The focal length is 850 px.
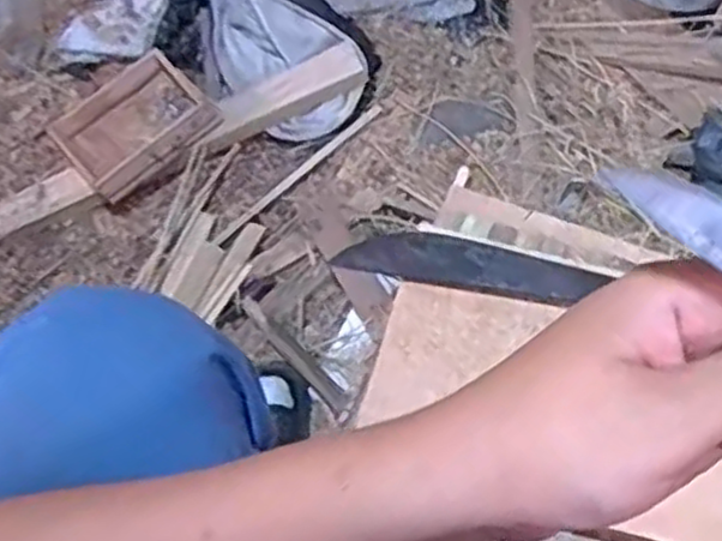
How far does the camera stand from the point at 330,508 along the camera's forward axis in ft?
0.863

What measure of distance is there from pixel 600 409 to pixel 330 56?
848 millimetres

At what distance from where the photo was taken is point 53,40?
1.098 meters

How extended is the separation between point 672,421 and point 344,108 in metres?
0.841

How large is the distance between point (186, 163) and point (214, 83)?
111mm

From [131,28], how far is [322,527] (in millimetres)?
937

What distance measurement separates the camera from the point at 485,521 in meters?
0.248

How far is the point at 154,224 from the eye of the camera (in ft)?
3.408

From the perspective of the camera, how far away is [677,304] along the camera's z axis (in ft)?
0.797

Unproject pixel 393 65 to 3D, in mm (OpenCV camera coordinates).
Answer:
(44, -246, 1041)

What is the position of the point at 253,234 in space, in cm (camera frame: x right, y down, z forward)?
(-11.8, -4.1, 102.9)

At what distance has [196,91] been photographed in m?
1.063

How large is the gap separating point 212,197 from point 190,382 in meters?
0.622

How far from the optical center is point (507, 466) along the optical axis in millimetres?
243

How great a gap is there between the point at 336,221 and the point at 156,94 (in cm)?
26.6

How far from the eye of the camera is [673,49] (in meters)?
0.998

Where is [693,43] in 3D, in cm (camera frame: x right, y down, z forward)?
(40.4, -27.7, 98.9)

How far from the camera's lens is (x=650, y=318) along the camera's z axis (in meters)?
0.241

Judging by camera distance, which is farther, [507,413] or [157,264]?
[157,264]
